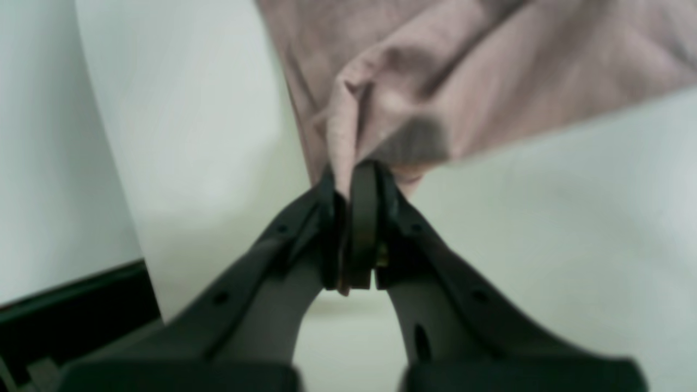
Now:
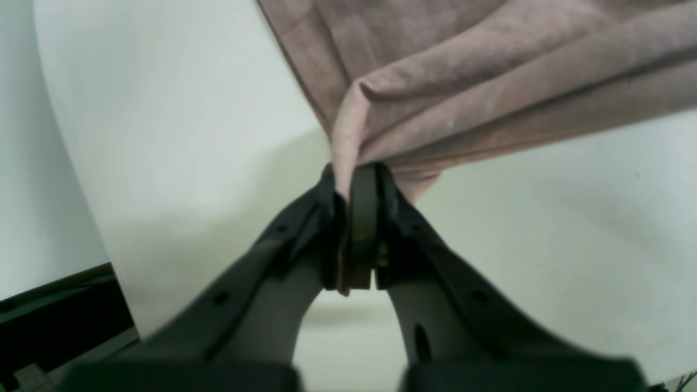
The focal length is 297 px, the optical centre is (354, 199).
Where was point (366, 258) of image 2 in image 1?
on the gripper
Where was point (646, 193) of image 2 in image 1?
[662, 234]
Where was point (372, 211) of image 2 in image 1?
on the gripper
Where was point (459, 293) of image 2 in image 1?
on the gripper
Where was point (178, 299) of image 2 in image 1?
hidden
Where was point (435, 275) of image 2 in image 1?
on the gripper
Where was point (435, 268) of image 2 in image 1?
on the gripper
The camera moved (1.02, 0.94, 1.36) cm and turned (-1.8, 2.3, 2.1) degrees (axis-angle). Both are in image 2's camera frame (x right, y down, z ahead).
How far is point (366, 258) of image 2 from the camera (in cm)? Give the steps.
Match in image 1: it moves with the camera, so can't triangulate
Depth ~ 9.3 cm
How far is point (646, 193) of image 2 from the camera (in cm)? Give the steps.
Match in image 1: (662, 234)
Lens distortion: small
With the camera's turn undone = (662, 234) rotated by (1.8, -2.3, -2.1) degrees = (638, 213)
Parallax in y = 213 - 193 = 20 px
Pixels from centre = 213 - 199 = 14 px
Depth = (focal length * move down - pixels from centre * move ahead) / parallax = (297 * 0.94 - 14 * 1.36) / 20 = (279.18 - 19.04) / 20 = 260.14 / 20 = 13.0 cm
